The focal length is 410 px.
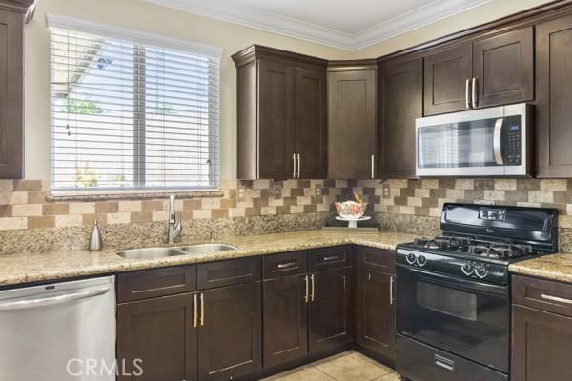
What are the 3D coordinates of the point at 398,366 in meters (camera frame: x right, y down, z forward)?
(0.77, 1.19, 2.79)

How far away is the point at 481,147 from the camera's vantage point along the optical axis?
262cm

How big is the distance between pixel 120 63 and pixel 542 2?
9.44 feet

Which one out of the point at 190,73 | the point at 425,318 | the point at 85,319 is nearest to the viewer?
the point at 85,319

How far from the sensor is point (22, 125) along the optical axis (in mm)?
2221

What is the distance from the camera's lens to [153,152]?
301 cm

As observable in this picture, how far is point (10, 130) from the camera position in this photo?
7.14ft

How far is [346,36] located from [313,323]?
8.66 feet

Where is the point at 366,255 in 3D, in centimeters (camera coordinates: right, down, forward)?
(60, 49, 308)

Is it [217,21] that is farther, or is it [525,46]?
[217,21]

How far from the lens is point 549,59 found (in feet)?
7.75

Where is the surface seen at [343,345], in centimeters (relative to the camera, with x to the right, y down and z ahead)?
(45, 120, 319)

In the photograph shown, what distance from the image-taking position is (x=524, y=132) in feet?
7.89

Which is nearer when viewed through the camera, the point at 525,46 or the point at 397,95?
the point at 525,46

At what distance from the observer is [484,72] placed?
8.76 ft

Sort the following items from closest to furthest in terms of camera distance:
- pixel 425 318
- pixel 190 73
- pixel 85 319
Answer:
pixel 85 319, pixel 425 318, pixel 190 73

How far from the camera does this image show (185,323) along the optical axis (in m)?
2.41

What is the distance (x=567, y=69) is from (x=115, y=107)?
2.81 m

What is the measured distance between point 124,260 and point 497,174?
2271mm

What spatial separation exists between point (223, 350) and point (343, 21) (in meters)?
2.83

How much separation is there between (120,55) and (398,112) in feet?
6.90

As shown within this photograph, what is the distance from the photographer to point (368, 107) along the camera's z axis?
11.2ft

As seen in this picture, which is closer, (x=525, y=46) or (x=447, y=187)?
(x=525, y=46)
